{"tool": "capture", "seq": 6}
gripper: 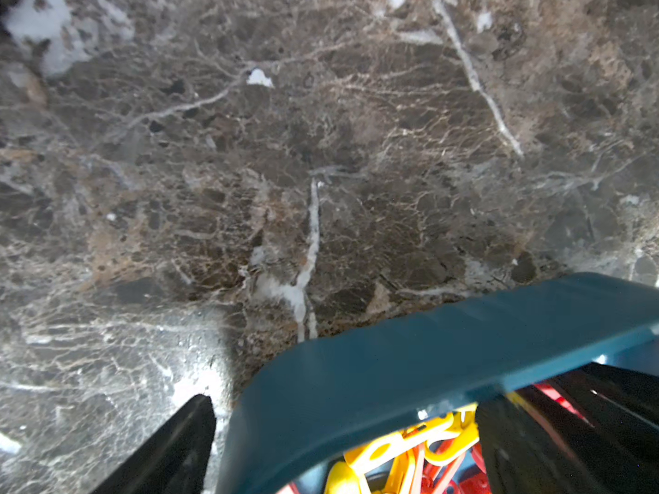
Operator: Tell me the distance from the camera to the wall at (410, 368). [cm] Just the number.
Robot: 10.1
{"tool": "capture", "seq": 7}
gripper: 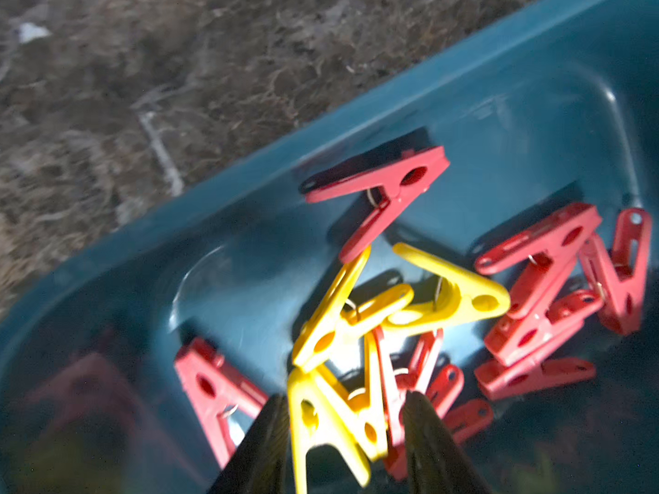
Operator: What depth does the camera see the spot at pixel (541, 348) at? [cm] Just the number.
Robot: 14.2
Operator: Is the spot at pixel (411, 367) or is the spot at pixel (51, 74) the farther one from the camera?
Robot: spot at pixel (411, 367)
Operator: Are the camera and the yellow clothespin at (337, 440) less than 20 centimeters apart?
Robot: Yes.
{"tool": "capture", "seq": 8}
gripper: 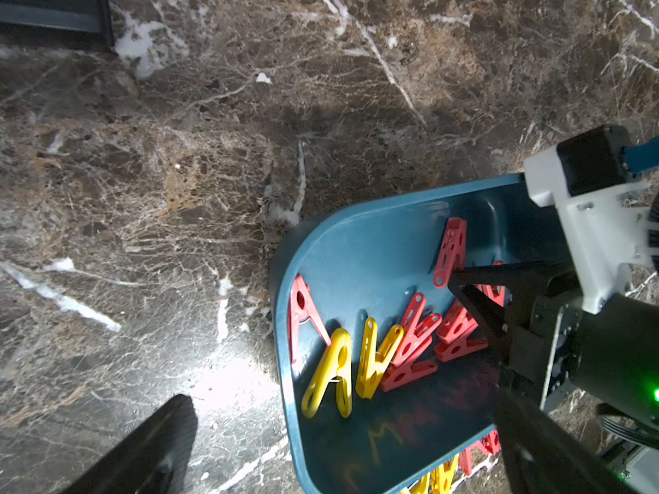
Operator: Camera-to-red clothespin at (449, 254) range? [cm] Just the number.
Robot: 25.9
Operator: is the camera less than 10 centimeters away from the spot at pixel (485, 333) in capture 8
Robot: No.
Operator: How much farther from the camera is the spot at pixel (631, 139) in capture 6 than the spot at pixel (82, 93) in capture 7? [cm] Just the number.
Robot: 5.2
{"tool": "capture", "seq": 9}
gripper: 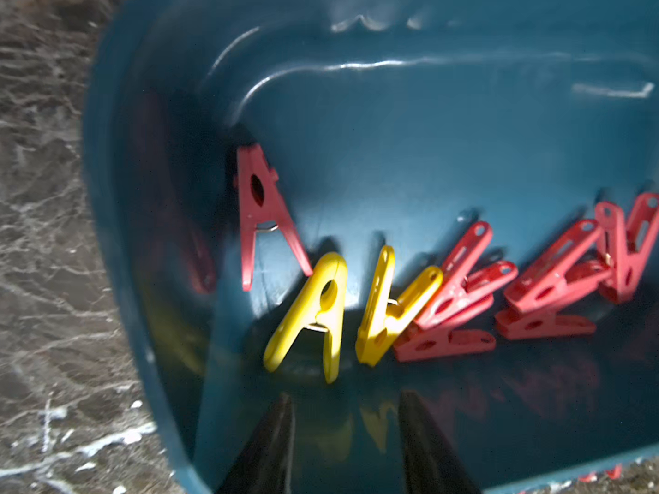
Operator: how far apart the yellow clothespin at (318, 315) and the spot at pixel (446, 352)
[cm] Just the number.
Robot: 7.2
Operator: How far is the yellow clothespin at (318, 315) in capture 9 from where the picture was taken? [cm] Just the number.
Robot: 13.9
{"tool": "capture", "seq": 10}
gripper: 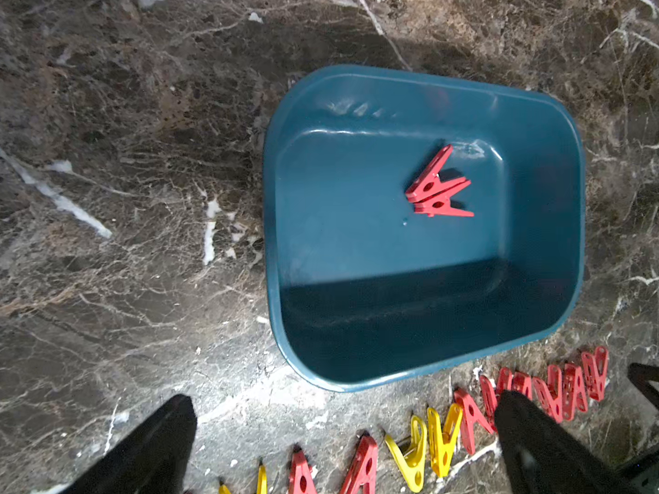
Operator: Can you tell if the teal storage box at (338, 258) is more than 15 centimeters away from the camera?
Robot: Yes.
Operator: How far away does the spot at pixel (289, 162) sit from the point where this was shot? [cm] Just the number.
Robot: 21.3
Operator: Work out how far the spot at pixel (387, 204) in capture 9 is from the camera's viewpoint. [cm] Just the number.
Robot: 14.1
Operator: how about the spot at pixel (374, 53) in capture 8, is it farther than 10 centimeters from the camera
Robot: Yes.
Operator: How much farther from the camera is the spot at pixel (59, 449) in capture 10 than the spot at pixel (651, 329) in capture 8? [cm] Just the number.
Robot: 3.7
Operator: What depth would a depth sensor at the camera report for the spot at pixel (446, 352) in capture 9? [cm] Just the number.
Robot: 16.0
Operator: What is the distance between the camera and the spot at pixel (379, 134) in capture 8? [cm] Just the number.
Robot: 22.4
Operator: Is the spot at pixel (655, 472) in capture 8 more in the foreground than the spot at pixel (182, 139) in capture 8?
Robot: No.
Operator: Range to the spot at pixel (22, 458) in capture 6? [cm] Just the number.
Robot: 12.5
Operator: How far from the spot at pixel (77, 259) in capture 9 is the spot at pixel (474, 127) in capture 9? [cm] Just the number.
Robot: 17.9
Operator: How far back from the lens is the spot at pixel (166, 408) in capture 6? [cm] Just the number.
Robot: 13.4
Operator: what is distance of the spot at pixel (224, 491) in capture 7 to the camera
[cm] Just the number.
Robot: 6.4
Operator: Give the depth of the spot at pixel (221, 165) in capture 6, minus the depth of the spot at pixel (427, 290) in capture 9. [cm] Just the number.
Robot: -3.0
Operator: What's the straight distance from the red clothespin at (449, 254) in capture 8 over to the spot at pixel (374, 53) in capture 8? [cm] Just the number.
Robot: 15.8
